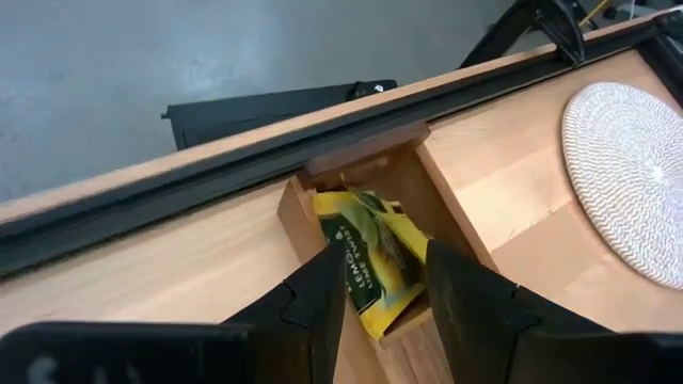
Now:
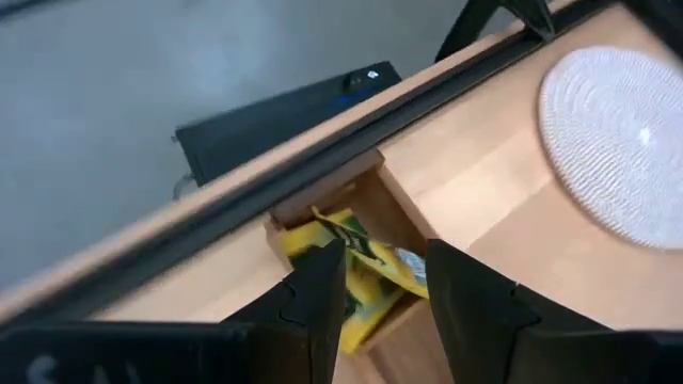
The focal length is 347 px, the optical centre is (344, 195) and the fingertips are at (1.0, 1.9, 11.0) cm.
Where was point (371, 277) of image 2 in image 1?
[394, 264]
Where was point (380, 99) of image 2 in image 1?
[418, 86]
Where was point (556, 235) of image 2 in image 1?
[574, 256]
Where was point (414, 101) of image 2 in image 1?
[445, 97]
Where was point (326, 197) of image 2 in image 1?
[357, 167]
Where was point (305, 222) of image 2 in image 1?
[334, 189]
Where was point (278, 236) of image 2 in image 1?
[307, 195]
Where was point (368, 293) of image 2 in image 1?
[392, 280]
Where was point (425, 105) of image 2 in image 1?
[455, 102]
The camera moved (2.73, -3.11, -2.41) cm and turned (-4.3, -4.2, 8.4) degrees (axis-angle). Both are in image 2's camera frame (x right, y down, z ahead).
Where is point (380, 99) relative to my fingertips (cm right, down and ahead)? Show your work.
Match in image 1: (418, 86)
Lens distortion: small
Without the rotation = (418, 86) rotated by (4.3, 4.2, -8.4) degrees = (428, 42)
Shift in y = 42 − 99 = -57 px
Pixels from centre = 42 − 195 = -153 px
Depth = (focal length × move down − pixels from centre × move ahead) ÷ shift = (347 × (-3.11) − (-153) × (-2.41)) ÷ (-57) = (-1079.17 − 368.73) ÷ (-57) = -1447.9 ÷ (-57) = 25.4 cm
Right of the camera = (x − centre x) × depth ÷ focal length = (380 − 344) × 25.4 ÷ 347 = 2.6 cm
Down from the camera = (y − centre y) × depth ÷ focal length = (99 − 195) × 25.4 ÷ 347 = -7.0 cm
From the fingertips = (right, down, depth) − fingertips = (2.6, -7.0, 25.4) − (1.0, 1.9, 11.0) = (1.6, -8.9, 14.4) cm
Is that point where the fingertips would close? no
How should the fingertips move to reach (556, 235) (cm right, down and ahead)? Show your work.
Match in image 1: (574, 256)
Lens distortion: small
Without the rotation = (574, 256) rotated by (4.3, 4.2, -8.4) degrees = (616, 194)
Shift in x = 616 − 556 = 60 px
Pixels from centre = 616 − 344 = 272 px
Depth = (focal length × move right − pixels from centre × move ahead) ÷ shift = (347 × 2.73 − 272 × (-2.41)) ÷ 60 = (947.31 − (-655.52)) ÷ 60 = 1602.83 ÷ 60 = 26.7 cm
Right of the camera ≈ 16.5 cm
Down from the camera ≈ 3.1 cm
From the fingertips = (right, down, depth) − fingertips = (16.5, 3.1, 26.7) − (1.0, 1.9, 11.0) = (15.5, 1.2, 15.7) cm
Is that point where the fingertips would close? no
